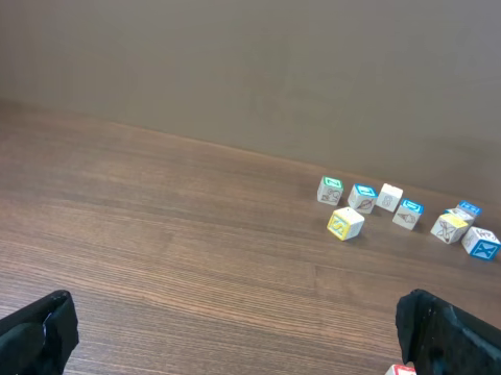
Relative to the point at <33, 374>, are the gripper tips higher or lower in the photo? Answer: higher
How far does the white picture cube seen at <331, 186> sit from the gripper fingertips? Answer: about 42.4 centimeters
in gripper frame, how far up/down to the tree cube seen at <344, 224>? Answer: down: 15.7 centimeters
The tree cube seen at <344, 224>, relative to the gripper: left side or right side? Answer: right
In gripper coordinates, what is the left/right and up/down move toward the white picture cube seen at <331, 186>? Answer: right: 12.8 centimeters, down: 14.5 centimeters
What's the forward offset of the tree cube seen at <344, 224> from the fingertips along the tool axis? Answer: about 29.4 centimeters
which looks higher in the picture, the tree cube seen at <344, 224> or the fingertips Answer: the tree cube seen at <344, 224>
